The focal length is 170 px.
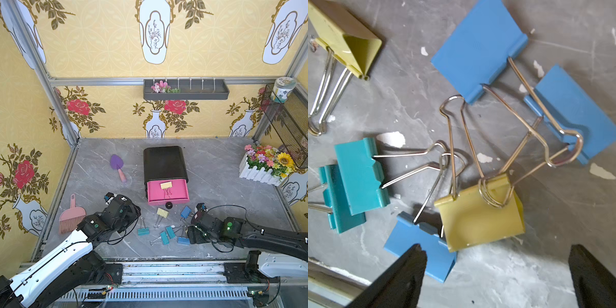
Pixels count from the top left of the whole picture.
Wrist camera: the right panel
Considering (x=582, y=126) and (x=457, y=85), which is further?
(x=457, y=85)

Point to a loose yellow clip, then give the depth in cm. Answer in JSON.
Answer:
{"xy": [479, 217], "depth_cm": 10.7}

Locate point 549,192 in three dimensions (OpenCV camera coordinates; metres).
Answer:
(0.061, 0.025, 0.111)

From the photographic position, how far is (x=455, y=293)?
14.4cm

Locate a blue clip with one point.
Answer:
(424, 244)

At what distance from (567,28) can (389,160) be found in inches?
6.25

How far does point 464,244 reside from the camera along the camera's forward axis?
112 mm

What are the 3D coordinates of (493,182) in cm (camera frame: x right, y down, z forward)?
(2.0, 1.6, 10.5)

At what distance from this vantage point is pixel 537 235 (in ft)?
0.380

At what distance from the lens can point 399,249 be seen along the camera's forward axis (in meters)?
0.137

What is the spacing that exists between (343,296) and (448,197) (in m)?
0.151

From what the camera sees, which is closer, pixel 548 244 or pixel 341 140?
pixel 548 244

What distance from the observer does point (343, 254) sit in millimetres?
184

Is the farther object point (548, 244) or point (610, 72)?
point (548, 244)

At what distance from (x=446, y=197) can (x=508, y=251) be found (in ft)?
0.202

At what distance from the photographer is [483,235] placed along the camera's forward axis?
0.107 m

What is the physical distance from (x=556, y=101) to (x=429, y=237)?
121 millimetres

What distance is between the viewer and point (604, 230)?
0.325 ft

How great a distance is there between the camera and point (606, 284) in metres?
0.056
